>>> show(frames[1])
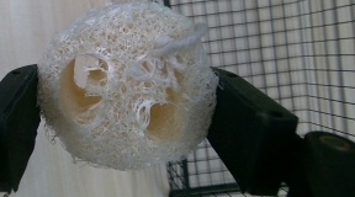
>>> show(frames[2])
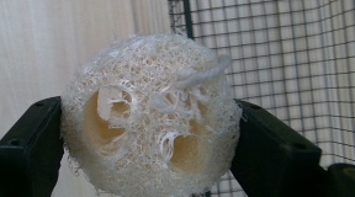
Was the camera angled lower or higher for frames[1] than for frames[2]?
lower
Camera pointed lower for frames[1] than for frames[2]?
yes
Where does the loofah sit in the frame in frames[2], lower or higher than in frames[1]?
lower
